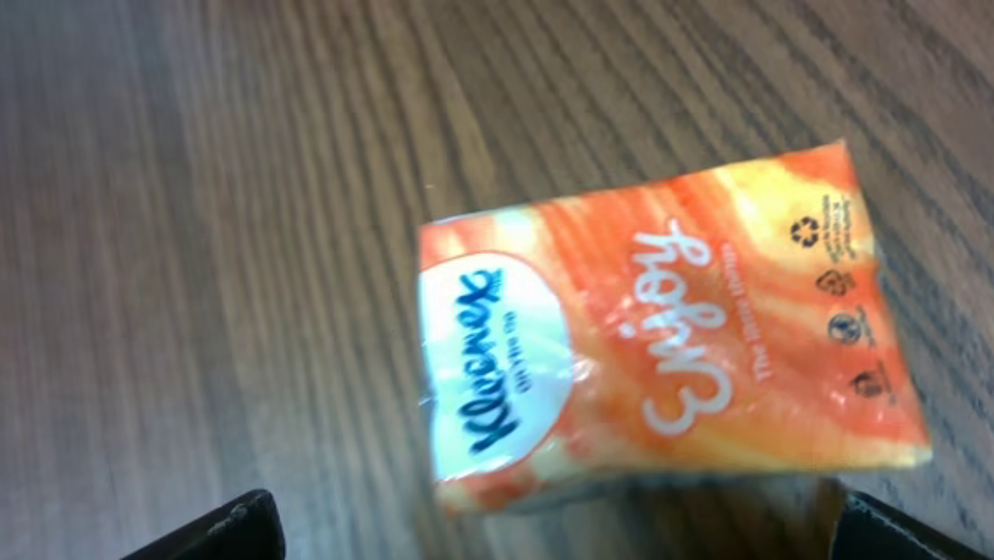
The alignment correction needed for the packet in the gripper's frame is 1.6 centimeters to the right and 3.2 centimeters up.
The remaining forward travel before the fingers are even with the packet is 0.7 centimeters.
